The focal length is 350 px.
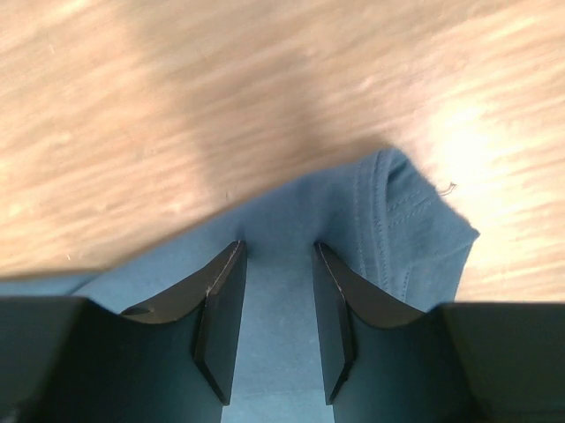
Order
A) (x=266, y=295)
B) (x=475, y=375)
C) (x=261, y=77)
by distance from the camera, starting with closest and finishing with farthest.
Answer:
(x=475, y=375)
(x=261, y=77)
(x=266, y=295)

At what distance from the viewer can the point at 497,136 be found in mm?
129

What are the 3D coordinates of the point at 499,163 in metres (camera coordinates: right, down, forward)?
(0.083, -0.018, 0.132)

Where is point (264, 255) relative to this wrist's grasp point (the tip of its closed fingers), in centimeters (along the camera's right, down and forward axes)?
(-0.6, 0.2, 0.6)

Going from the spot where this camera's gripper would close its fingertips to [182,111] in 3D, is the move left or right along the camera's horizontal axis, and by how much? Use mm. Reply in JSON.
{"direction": "left", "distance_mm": 40}

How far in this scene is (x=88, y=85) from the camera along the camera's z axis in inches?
5.75

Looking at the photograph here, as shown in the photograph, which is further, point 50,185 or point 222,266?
point 50,185

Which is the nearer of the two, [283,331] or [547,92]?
[547,92]

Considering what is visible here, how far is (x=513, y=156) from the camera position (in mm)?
130

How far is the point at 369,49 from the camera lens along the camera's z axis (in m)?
0.126

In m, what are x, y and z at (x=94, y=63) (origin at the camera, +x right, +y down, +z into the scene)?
(-0.079, -0.062, 0.142)

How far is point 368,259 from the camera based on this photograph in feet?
0.461

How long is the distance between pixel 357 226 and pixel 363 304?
59 millimetres

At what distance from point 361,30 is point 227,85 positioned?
0.055 metres

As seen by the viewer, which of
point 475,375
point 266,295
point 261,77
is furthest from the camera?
point 266,295

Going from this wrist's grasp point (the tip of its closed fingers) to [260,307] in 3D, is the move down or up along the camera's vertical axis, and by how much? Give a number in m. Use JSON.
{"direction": "down", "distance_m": 0.028}

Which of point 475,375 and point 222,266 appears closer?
point 475,375

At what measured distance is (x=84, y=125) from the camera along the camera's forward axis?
152mm

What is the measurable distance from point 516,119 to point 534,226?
0.044 meters

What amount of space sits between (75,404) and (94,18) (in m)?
0.150

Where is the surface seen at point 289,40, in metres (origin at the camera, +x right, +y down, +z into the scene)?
(0.002, -0.064, 0.129)

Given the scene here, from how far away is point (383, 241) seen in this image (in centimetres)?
13.8

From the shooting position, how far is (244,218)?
151 mm

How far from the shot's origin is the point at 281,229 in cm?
14.9

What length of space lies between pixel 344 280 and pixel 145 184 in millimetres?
104

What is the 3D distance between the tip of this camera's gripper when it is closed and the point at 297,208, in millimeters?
21
